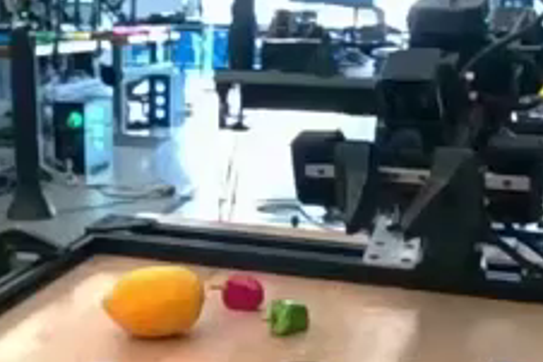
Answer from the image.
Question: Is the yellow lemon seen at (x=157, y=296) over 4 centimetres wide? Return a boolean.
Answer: True

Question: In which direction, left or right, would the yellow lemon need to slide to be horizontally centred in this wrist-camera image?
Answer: Right

